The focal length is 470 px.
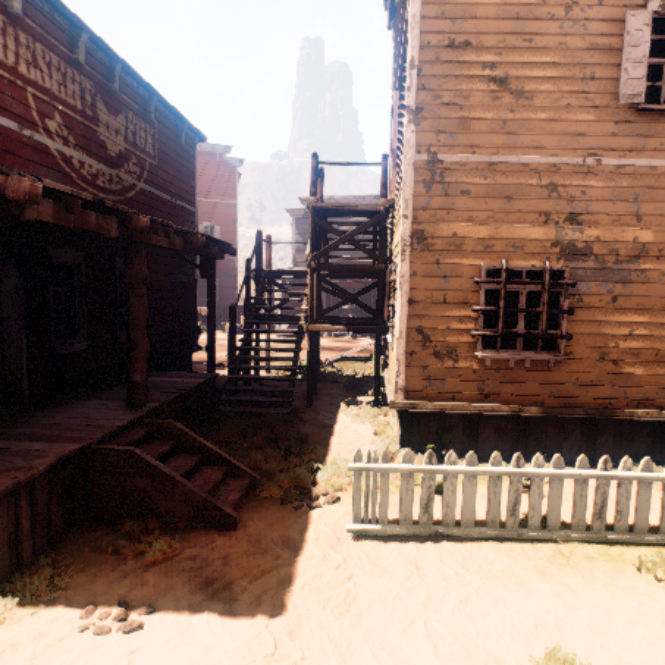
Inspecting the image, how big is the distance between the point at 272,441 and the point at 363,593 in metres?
3.94

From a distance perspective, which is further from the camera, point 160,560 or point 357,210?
point 357,210

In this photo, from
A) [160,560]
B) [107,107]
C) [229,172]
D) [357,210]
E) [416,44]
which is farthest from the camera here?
[229,172]

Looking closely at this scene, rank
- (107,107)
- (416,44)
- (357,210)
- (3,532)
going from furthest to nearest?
(357,210) > (107,107) > (416,44) > (3,532)

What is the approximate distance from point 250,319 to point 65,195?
25.3 feet

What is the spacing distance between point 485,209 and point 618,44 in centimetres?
318

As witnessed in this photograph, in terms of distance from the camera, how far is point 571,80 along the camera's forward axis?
23.7 feet

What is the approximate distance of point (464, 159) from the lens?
294 inches

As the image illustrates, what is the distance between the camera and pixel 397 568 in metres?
4.80

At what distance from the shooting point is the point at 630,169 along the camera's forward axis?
7260 millimetres

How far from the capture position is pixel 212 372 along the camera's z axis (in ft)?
33.7

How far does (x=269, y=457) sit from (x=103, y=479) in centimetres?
268

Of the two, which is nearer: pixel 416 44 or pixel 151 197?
pixel 416 44

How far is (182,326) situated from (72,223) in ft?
27.6

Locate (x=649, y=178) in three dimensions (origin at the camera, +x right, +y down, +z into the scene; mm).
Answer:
(5055, -2451, 7254)

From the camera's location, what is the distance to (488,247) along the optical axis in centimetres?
755

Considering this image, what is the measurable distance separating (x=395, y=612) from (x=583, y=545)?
2.52 m

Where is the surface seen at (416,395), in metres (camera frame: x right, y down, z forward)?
(1.43, 1.07, 7.86)

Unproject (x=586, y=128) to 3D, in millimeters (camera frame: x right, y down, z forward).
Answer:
(4027, -3224, 7268)

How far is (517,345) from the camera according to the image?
768cm

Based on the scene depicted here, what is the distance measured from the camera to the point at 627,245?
7.37 metres

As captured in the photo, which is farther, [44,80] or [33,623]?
[44,80]

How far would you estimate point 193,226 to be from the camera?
1379 centimetres
